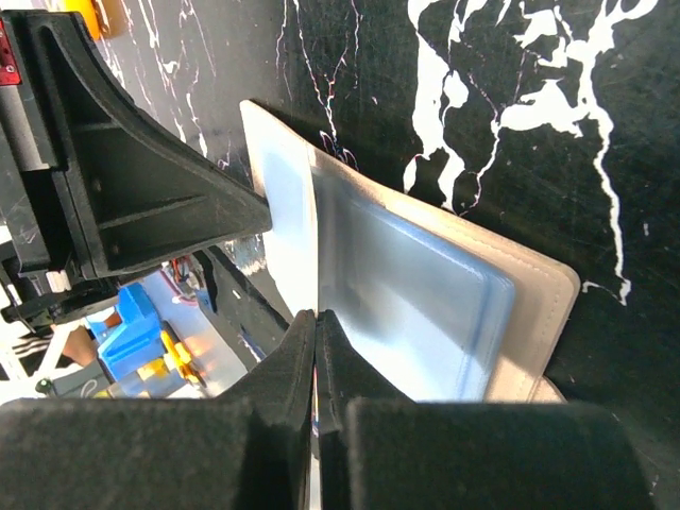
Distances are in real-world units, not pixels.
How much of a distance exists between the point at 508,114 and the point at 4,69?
15.3 centimetres

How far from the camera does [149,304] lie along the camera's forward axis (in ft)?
2.651

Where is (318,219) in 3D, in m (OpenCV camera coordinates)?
(-0.009, -0.014, 0.185)

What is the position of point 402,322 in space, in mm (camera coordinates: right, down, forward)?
(22, 24, 164)

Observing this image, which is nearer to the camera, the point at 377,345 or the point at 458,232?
the point at 458,232

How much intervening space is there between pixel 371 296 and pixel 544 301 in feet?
0.229

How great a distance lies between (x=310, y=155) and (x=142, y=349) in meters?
0.751

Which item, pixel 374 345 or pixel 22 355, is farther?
pixel 22 355

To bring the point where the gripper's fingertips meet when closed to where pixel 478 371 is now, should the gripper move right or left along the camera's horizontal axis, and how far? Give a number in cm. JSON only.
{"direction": "right", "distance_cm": 5.0}

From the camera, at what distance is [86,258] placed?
18.6 cm

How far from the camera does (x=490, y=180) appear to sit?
0.399 feet

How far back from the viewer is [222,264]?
0.374 m

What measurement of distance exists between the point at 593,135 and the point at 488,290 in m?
0.046

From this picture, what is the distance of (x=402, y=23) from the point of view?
121 millimetres

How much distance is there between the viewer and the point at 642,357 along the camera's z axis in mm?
109

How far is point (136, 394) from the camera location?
794mm

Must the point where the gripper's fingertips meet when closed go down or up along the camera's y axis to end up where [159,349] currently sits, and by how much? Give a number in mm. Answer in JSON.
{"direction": "down", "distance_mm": 150}

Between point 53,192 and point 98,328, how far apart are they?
0.731 meters

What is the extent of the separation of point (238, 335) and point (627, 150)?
0.364 meters

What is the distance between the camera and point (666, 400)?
110 millimetres

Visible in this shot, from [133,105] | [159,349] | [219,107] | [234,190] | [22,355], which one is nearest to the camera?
[133,105]

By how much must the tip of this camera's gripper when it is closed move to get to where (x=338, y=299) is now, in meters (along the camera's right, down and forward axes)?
(0.007, -0.001, 0.052)

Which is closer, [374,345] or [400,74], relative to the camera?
[400,74]

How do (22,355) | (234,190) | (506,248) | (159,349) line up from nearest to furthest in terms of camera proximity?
(506,248) → (234,190) → (159,349) → (22,355)

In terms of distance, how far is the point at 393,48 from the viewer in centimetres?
12.7

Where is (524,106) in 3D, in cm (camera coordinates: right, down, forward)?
(4.1, -3.3, 10.5)

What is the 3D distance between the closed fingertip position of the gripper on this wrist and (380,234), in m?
0.035
